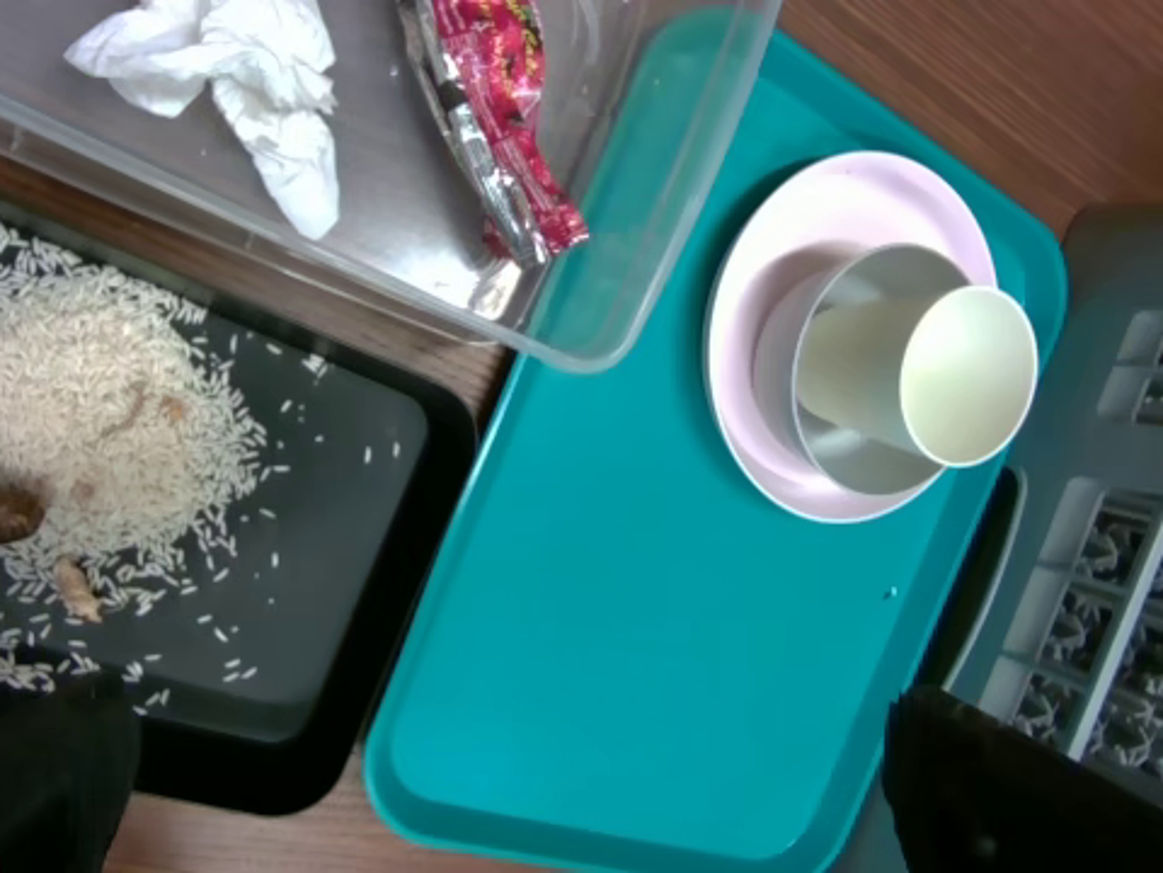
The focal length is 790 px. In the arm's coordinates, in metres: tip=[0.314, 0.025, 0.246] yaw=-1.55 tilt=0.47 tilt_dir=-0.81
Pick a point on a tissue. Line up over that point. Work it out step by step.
Tissue: at (245, 47)
Where the gripper would land: (298, 435)
Gap right in the picture ≈ -0.019 m
Gap up in the picture ≈ 0.132 m
Picture right, in the arm's axes = (cos(yaw), sin(yaw)) = (cos(-1.55), sin(-1.55)) = (0.021, -1.000)
Picture up, in the arm's axes = (-sin(yaw), cos(yaw)) = (1.000, 0.021)
Move = gap right · picture right + gap up · picture up = -0.019 · (0.021, -1.000) + 0.132 · (1.000, 0.021) = (0.132, 0.022) m
Target = tip + move = (0.314, 0.025) + (0.132, 0.022) = (0.446, 0.047) m
Distance to move = √(0.132² + 0.022²) = 0.134 m
Lined up before moving (within 0.02 m)? 0.134 ≥ 0.02, so no
